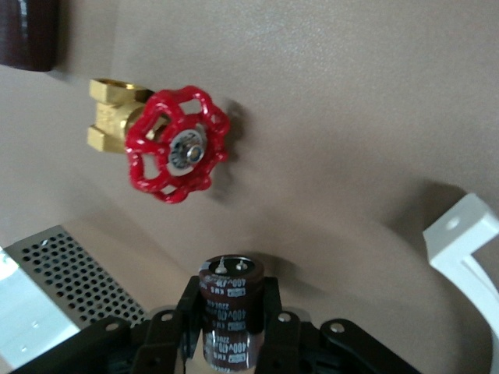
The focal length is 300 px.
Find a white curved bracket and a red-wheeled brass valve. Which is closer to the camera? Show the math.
White curved bracket: pixel (468, 225), depth ≈ 10.3 cm
Red-wheeled brass valve: pixel (185, 151), depth ≈ 12.4 cm
Depths: 10.3 < 12.4
Closer: white curved bracket
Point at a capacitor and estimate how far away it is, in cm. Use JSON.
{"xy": [231, 278], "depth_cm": 12.7}
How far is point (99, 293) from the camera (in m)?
0.20
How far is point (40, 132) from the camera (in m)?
0.20
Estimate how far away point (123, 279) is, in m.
0.21
